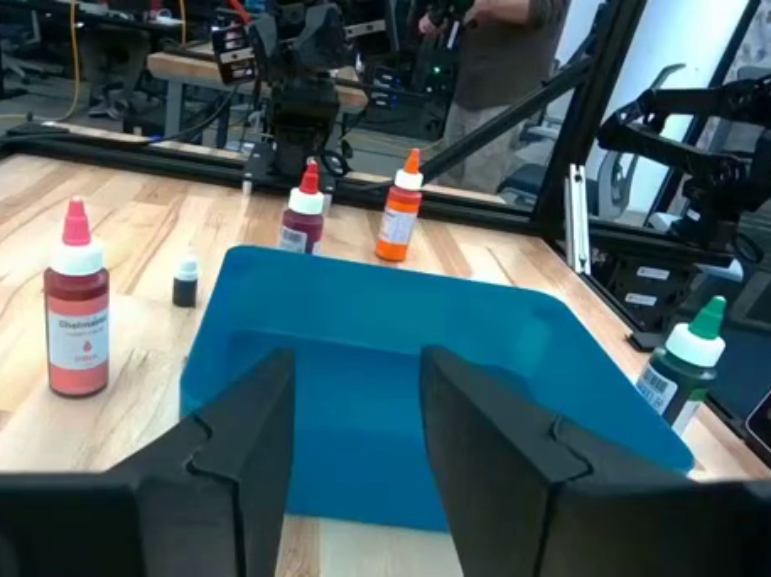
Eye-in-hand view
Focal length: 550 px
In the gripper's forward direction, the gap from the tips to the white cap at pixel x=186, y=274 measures 31.0 cm.
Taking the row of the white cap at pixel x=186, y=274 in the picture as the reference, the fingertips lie below it.
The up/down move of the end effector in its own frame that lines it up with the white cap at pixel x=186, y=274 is 8.9 cm down.
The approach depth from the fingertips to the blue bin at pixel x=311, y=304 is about 29.2 cm.
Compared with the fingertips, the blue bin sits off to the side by 1.2 cm left.
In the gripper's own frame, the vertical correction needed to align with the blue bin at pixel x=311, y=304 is 10.7 cm down.
